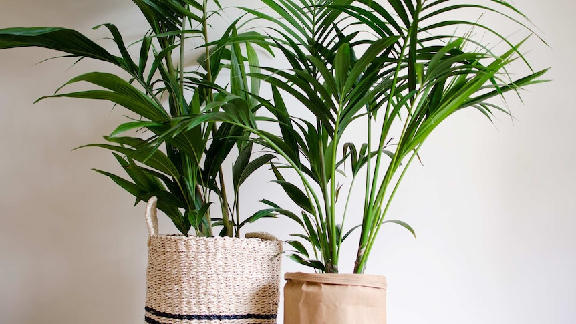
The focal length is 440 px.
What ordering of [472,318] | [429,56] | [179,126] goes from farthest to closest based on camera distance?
[472,318] → [429,56] → [179,126]

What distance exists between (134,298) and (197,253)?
0.56 m

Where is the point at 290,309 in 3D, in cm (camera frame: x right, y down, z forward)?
(0, 29, 86)

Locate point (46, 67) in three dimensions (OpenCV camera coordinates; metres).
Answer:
(-0.76, -0.30, 1.39)

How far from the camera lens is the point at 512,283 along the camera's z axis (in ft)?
4.08

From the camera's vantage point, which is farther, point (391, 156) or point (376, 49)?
point (391, 156)

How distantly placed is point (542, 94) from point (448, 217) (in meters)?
0.46

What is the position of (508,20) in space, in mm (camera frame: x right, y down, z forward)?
(668, -430, 1336)

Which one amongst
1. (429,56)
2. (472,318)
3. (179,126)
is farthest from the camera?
(472,318)

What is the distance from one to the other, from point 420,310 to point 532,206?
439 mm

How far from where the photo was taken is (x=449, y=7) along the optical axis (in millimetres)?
835

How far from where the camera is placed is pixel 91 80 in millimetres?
823

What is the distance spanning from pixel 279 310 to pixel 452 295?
1.63ft

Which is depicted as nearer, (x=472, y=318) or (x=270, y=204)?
(x=270, y=204)

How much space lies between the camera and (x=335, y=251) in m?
0.89

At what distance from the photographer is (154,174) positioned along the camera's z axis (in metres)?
1.00

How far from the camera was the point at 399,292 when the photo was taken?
1264mm

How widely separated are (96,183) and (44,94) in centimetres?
33

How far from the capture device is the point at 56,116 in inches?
53.9

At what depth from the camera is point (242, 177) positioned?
1049 millimetres

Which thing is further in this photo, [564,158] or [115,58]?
[564,158]

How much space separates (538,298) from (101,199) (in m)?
1.30

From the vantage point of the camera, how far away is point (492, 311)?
1.24 meters
